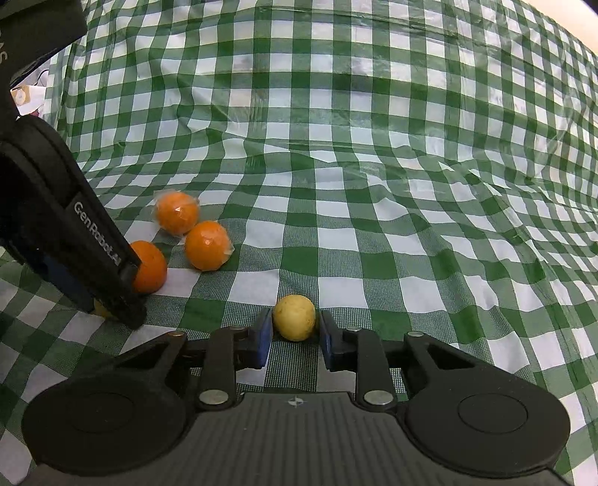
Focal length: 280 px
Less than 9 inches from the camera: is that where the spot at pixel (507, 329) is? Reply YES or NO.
YES.
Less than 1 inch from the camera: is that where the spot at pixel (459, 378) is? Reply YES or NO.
NO.
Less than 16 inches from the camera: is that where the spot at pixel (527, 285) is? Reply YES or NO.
YES.
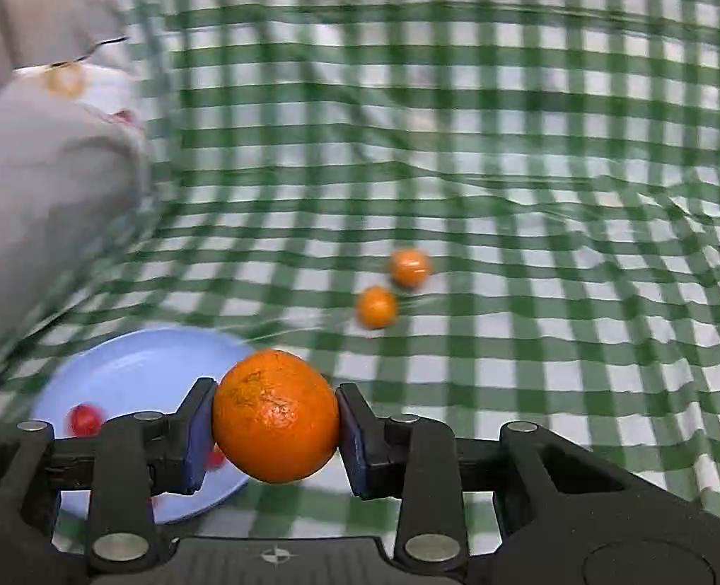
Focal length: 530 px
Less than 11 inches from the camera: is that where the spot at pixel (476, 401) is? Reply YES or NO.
NO.
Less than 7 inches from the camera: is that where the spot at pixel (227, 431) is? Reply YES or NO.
YES.
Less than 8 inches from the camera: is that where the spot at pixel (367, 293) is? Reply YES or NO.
NO.
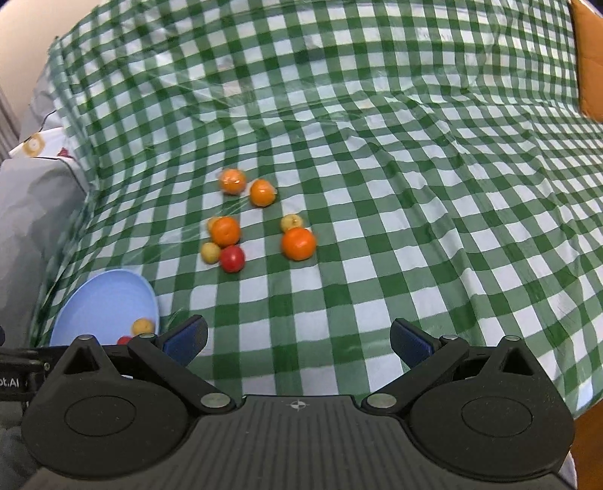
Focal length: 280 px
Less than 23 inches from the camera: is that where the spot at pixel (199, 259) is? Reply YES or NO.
YES.
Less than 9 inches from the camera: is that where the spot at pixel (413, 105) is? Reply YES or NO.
NO.
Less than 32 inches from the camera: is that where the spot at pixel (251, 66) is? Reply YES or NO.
YES.
